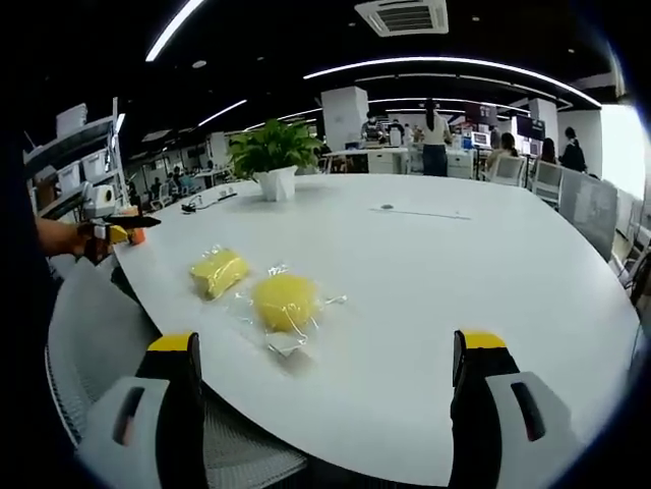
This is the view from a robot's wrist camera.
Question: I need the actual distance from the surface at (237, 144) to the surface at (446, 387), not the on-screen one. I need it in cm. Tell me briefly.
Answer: They're about 93.0cm apart.

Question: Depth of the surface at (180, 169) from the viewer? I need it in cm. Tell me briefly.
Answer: Around 508.4cm.

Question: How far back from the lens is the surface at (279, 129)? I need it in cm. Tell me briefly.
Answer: 70.9cm.

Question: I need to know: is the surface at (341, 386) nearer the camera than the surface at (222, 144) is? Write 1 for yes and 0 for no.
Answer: 1

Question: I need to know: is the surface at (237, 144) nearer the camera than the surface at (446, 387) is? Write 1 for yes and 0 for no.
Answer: 0

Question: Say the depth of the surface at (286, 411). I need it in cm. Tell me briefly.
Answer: It's about 15.3cm away.

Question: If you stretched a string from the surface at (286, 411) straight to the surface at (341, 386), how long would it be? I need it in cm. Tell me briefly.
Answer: About 6.0cm.

